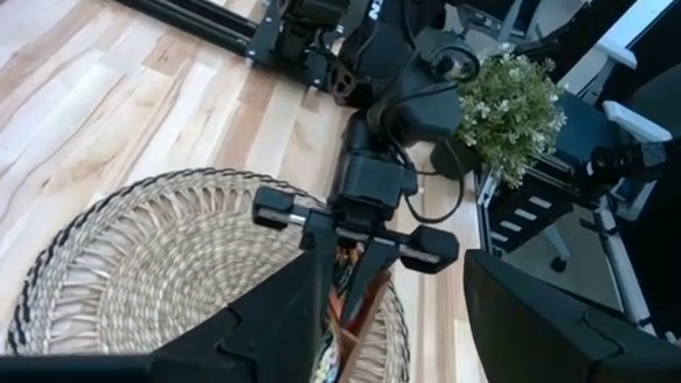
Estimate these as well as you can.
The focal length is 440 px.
Depth of the spot at <636, 149> from the viewer? Give it in mm. Tell me briefly.
738 millimetres or so.
Depth of the spot at <171, 17> from the viewer? Give it in mm. Tell me briefly.
686 millimetres or so.
Depth of the spot at <527, 18> from the viewer? Give it in mm. Tell me briefly.
2533 millimetres or so.
Depth of the spot at <566, 183> from the viewer? Give it in mm. Tell me briefly.
843 millimetres or so.
Depth of the spot at <293, 148> from the viewer? Give it in mm. Tell me briefly.
632 millimetres or so.
Depth of the spot at <64, 328> from the viewer? Give it in mm. Tell me briefly.
381 millimetres or so.
How far into the scene is the spot at <81, 188>, counting from the camera? Give it in mm. Answer in a sentence.
It's roughly 469 millimetres from the lens.
